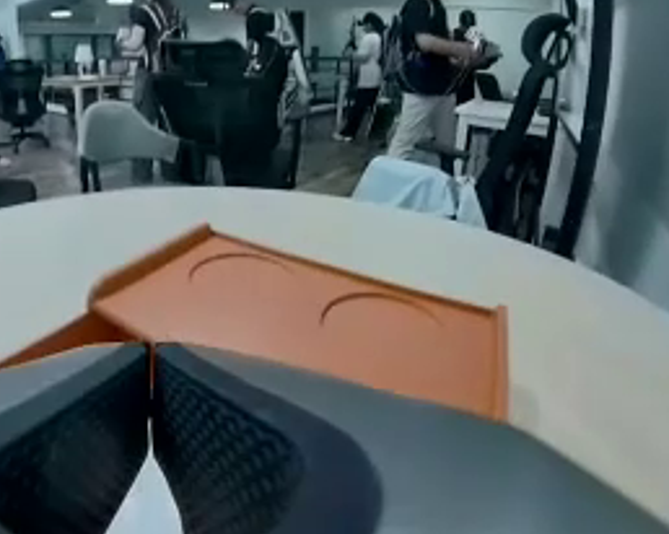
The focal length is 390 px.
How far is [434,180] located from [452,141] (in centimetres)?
166.7

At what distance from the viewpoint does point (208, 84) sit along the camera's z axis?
4.006 feet

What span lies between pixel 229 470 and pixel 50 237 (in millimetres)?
459

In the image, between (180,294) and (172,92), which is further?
(172,92)

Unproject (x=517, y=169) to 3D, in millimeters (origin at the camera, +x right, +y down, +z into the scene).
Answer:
(637, -294, 1390)

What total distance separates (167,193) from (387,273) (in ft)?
1.195

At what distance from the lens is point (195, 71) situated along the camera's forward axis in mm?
1186

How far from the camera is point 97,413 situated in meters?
0.088

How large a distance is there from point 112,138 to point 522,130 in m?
1.488

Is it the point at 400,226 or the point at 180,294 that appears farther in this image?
the point at 400,226

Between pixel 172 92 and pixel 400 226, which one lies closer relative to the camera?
pixel 400 226

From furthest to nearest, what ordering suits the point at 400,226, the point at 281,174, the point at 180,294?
the point at 281,174
the point at 400,226
the point at 180,294

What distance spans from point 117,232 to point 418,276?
382 mm

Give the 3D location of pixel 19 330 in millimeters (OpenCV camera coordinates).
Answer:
(-267, 77, 282)

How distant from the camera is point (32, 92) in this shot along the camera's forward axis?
2.796 m

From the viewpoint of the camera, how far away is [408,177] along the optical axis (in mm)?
1255

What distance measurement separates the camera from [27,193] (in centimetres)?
125.3

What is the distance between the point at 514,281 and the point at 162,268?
428 mm

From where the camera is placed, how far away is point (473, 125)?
215.8cm

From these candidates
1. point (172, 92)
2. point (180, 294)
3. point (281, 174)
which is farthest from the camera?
point (281, 174)

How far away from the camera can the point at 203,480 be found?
105mm

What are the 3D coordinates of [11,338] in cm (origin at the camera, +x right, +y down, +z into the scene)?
(-26.6, 8.3, 27.2)

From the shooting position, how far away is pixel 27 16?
11.253 feet
